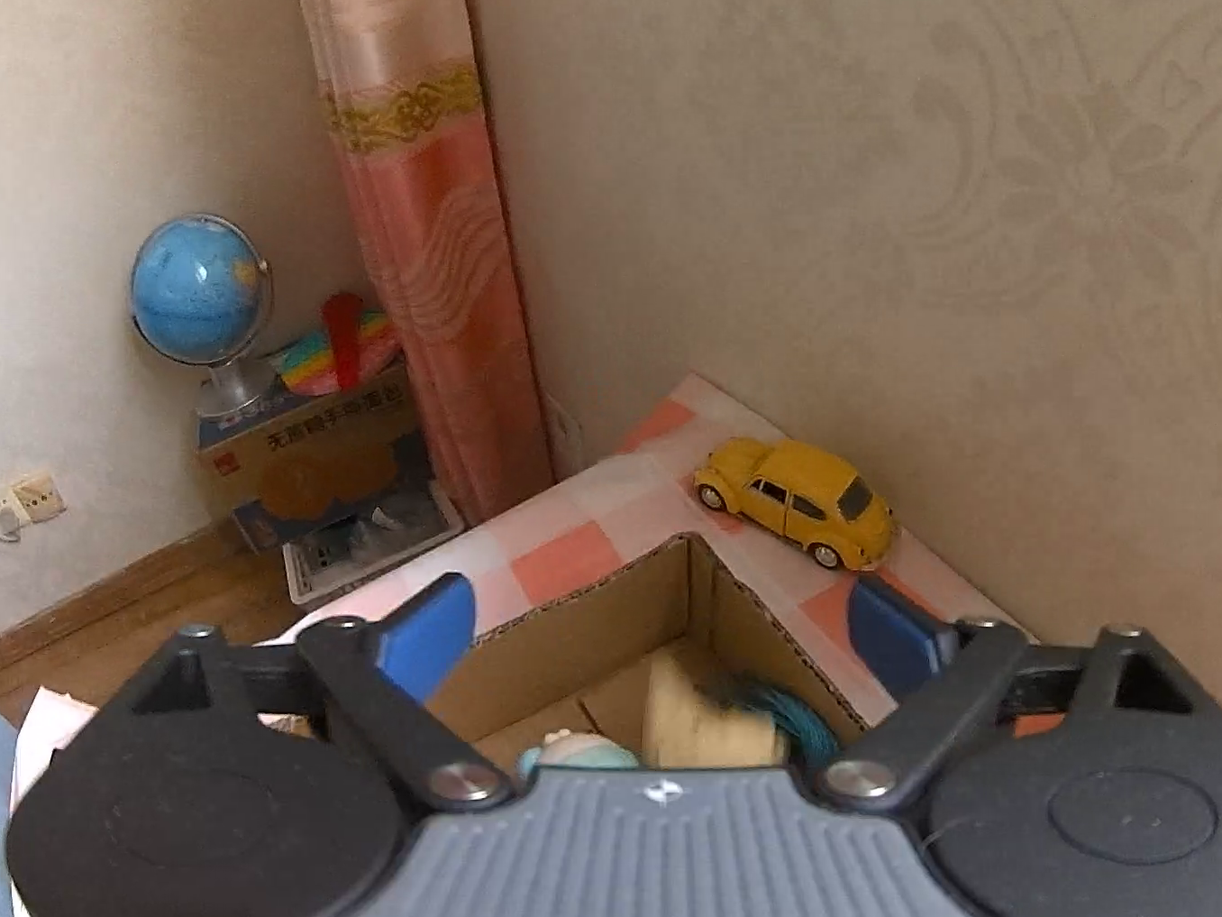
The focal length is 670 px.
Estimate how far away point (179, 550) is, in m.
0.995
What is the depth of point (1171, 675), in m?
0.068
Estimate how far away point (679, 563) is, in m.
0.279
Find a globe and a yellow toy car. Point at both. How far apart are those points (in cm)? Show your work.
Globe: pixel (201, 292), depth ≈ 70.5 cm
Yellow toy car: pixel (802, 492), depth ≈ 33.7 cm
Offset across the image ≈ 69.4 cm
Depth offset = 70.5 - 33.7 = 36.8 cm
Distance = √(offset across the image² + depth offset²) = √(69.4² + 36.8²) = 78.6 cm
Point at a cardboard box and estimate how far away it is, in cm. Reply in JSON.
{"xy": [291, 467], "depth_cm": 84.8}
